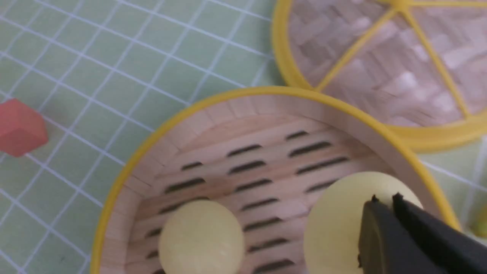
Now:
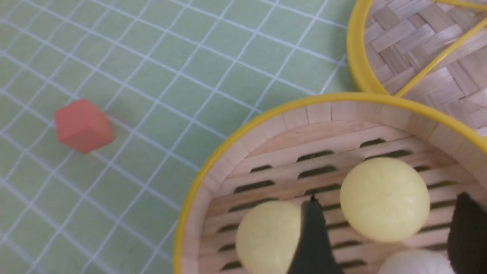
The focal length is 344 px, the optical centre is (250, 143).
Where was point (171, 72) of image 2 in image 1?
[105, 68]
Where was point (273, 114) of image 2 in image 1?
[195, 111]
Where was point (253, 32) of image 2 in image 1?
[186, 26]
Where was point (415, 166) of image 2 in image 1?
[334, 158]
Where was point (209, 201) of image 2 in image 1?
[138, 199]
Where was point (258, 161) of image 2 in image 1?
[188, 158]
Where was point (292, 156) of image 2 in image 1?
[221, 151]
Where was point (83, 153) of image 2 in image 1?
[16, 156]
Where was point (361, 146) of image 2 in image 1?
[287, 139]
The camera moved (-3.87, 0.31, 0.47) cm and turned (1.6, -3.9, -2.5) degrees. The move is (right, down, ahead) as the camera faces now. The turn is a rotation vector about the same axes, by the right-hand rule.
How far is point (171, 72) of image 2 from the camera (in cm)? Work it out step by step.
In image 1: (105, 68)
Lens distortion: small
Corrected for the turn = (105, 68) rotated by (-1.6, 3.9, 2.5) degrees = (136, 74)
Disparity in x = 136 - 171 = -35 px
Pixels from centre = 136 - 250 = -114 px
Depth = (focal length × move right - pixels from centre × move ahead) / disparity = (344 × (-3.87) - (-114) × 0.47) / (-35) = (-1331.28 - (-53.58)) / (-35) = -1277.7 / (-35) = 36.5 cm
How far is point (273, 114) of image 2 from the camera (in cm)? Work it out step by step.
In image 1: (195, 111)
Lens distortion: small
Corrected for the turn = (195, 111) rotated by (-1.6, 3.9, 2.5) degrees = (220, 119)
Disparity in x = 220 - 273 = -53 px
Pixels from centre = 220 - 250 = -30 px
Depth = (focal length × move right - pixels from centre × move ahead) / disparity = (344 × (-3.87) - (-30) × 0.47) / (-53) = (-1331.28 - (-14.1)) / (-53) = -1317.18 / (-53) = 24.9 cm
